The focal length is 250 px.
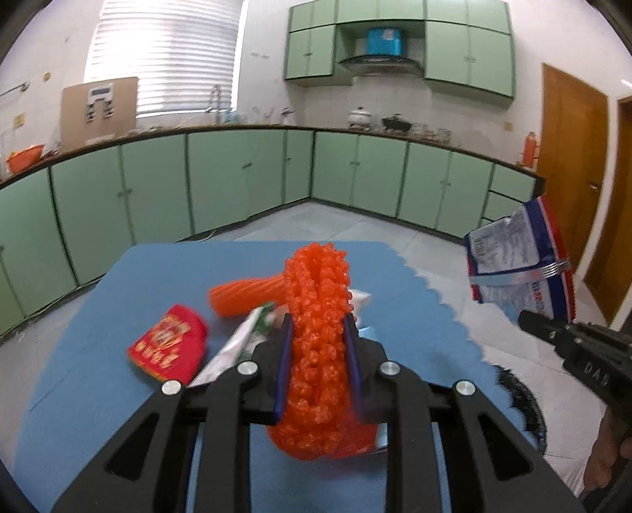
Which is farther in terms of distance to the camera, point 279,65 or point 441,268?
point 279,65

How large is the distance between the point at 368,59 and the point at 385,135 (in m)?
0.81

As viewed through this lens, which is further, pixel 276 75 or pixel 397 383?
pixel 276 75

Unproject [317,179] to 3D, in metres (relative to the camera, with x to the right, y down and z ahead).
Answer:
(0.009, -0.779, 2.475)

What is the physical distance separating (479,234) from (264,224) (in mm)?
1922

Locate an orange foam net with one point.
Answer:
(317, 340)

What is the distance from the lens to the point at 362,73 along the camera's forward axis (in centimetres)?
221.8

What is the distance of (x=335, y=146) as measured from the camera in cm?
222.6

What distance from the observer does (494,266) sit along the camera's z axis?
167 millimetres

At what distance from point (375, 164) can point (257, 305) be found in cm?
209.5

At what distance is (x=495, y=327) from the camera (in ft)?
3.29

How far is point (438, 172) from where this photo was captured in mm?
1793

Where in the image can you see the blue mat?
(92, 402)

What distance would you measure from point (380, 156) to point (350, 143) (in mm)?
304

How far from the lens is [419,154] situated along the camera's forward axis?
182.5cm

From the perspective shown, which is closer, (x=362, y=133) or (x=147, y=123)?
(x=147, y=123)

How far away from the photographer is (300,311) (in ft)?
0.39

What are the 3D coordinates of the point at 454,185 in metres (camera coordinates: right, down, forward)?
(1.110, -0.574, 1.754)

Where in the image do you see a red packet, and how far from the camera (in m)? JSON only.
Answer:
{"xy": [170, 345], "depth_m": 0.208}

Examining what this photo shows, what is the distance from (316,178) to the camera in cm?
247.8
